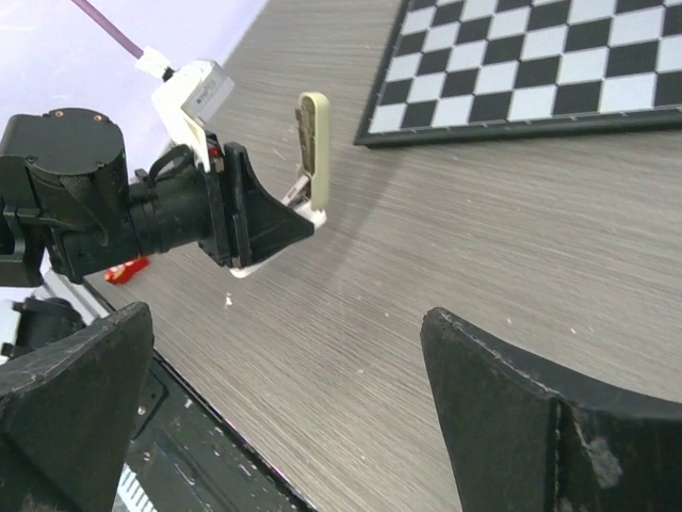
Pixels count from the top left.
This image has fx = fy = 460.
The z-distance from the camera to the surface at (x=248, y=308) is fifty centimetres.
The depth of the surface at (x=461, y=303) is forty centimetres.
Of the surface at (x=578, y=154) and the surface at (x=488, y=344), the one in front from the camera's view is the surface at (x=488, y=344).
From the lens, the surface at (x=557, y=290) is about thirty-seven centimetres away.
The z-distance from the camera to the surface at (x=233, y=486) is forty-two centimetres.
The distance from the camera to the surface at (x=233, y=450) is forty-four centimetres.
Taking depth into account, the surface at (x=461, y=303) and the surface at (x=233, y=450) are twenty-six centimetres apart.
